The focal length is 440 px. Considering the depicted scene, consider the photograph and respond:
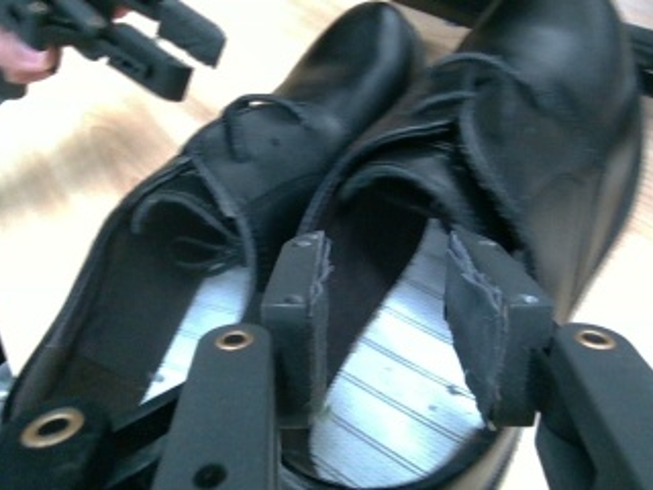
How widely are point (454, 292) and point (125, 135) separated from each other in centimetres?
33.2

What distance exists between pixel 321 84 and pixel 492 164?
0.12 metres

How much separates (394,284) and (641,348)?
0.10m

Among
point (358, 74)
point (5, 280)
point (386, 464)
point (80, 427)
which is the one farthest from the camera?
point (5, 280)

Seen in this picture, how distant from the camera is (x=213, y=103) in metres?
0.34

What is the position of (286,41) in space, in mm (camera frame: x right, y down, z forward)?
(-30, -157, 343)

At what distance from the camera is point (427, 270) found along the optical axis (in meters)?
0.21

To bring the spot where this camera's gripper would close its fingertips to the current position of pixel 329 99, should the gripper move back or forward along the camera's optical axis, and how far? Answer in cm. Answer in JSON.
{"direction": "forward", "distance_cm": 9.2}

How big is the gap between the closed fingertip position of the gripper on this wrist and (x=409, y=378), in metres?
0.10

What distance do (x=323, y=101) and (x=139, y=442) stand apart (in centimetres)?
16.8

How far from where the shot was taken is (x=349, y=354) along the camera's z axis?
208mm

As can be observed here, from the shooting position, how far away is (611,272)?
0.605 feet

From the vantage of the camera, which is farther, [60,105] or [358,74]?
[60,105]

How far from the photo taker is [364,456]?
0.19 m

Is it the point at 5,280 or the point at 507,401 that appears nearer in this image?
the point at 507,401

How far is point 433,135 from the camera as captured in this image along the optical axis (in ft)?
0.42

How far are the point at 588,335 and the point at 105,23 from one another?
0.787 feet

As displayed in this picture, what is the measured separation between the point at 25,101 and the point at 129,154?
0.602 feet

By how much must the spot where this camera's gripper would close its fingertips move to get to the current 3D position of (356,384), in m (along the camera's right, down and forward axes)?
(-0.002, 0.055, 0.089)

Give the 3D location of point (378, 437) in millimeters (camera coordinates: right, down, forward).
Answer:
(22, 82, 187)

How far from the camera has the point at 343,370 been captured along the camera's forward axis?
0.21 metres

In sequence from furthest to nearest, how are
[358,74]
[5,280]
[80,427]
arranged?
1. [5,280]
2. [358,74]
3. [80,427]

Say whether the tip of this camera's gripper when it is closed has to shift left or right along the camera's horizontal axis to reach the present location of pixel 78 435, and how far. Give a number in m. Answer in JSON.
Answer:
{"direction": "left", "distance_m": 0.046}

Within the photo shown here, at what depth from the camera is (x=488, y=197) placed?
4.51 inches

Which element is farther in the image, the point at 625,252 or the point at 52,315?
the point at 52,315

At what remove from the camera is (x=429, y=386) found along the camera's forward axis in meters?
0.19

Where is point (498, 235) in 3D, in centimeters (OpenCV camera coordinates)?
(4.6, -0.2, 11.4)
